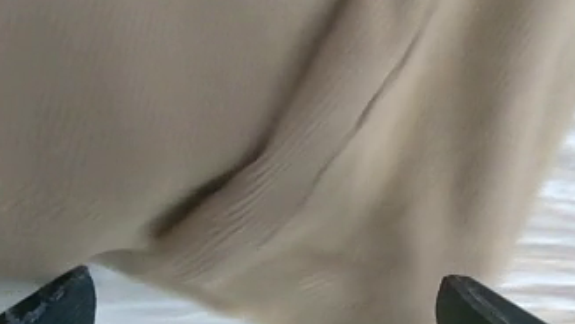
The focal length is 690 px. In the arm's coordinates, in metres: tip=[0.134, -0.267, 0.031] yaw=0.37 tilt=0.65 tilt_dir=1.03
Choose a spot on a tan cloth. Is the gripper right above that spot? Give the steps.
Tan cloth: at (282, 37)
Where the gripper would land: (230, 255)
Gap right in the image ≈ 0.015 m
Gap up in the image ≈ 0.049 m
Image right, in the arm's axes = (cos(yaw), sin(yaw)) = (cos(0.37), sin(0.37)) = (0.932, 0.362)
Image up, in the arm's axes = (-sin(yaw), cos(yaw)) = (-0.362, 0.932)
Move = gap right * image right + gap up * image up = 0.015 * (0.932, 0.362) + 0.049 * (-0.362, 0.932) = (-0.004, 0.051) m
Target = tip + move = (0.134, -0.267) + (-0.004, 0.051) = (0.130, -0.216) m
Distance to move = sqrt((-0.004)^2 + 0.051^2) = 0.051 m
Lined up (within 0.02 m)? 0.051 >= 0.02, so no
